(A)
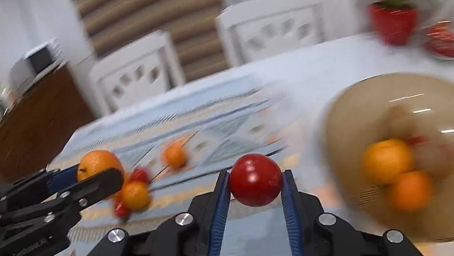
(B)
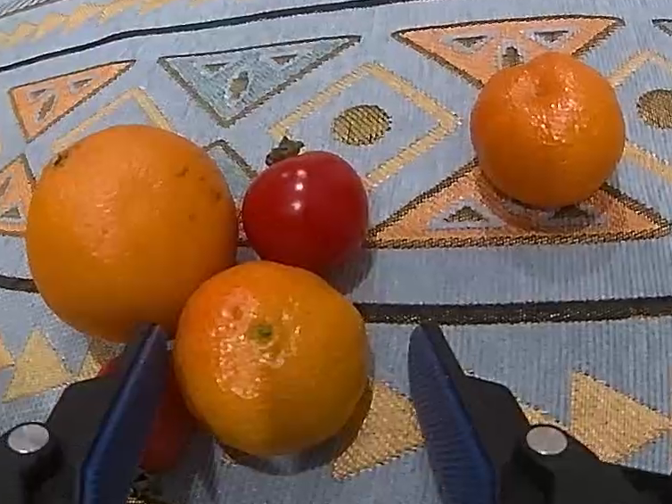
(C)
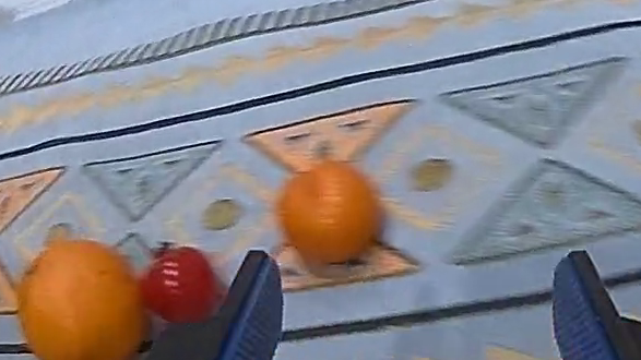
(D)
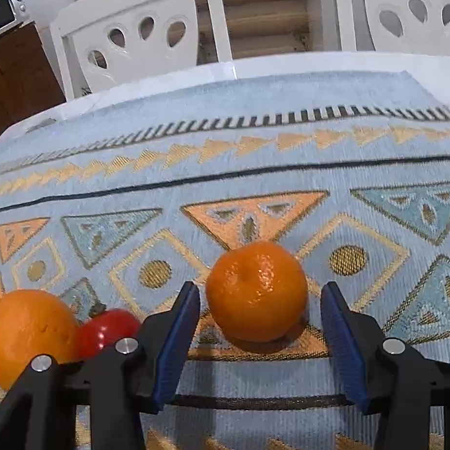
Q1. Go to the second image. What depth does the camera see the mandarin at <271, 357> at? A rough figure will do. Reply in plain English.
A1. Estimated at 107 mm.

